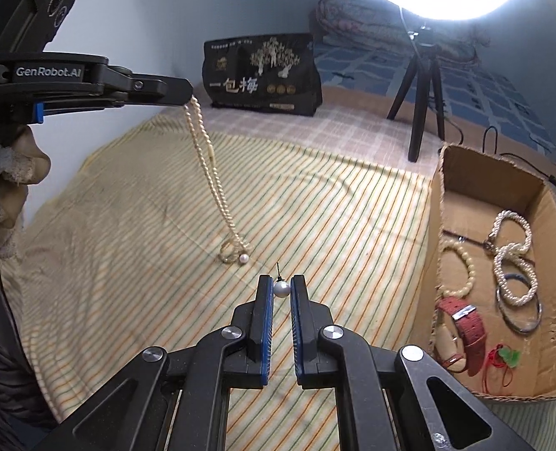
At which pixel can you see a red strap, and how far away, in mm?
[464,321], 124 mm

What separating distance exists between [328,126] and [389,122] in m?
0.11

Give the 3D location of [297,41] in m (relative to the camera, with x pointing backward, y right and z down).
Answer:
(-0.353, 0.033, -0.309)

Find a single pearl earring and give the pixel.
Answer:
(281, 287)

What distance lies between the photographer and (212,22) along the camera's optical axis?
0.52 metres

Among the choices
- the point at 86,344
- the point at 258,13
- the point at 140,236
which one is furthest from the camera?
the point at 258,13

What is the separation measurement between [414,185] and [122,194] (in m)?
0.41

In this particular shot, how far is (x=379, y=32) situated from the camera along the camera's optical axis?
2.542 feet

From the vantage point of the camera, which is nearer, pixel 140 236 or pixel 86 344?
pixel 86 344

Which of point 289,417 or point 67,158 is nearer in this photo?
point 289,417

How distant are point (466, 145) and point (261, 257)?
399 millimetres

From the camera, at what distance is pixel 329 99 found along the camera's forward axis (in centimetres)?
47.7

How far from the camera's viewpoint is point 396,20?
2.296 ft

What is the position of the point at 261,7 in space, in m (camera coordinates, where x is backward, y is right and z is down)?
(-0.632, -0.057, -0.728)

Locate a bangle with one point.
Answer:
(518,317)

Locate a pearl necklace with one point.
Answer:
(214, 177)

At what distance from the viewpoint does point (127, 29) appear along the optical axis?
35.1cm

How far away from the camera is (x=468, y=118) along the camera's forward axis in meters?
0.44

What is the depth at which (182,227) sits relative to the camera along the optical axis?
11.24 inches

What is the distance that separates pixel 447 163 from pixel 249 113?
1.178 feet

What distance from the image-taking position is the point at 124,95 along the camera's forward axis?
0.358ft
